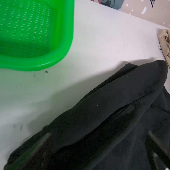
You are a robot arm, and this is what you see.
Which way should I jog the tool to line it up with the green plastic basket located at x=7, y=37, left or right?
left
Do I correct left or right to get aligned with the black cloth located at x=110, y=115?
right
Is the green plastic basket located at x=7, y=37 still farther away than 10 cm along the line the tool tip is pointing?
yes
How much more forward travel do the fingers need to be level with the black cloth located at x=110, y=115? [cm] Number only.
8.0
Looking through the wrist camera, do I go up or down to face the green plastic basket located at x=7, y=37 head-on?
up
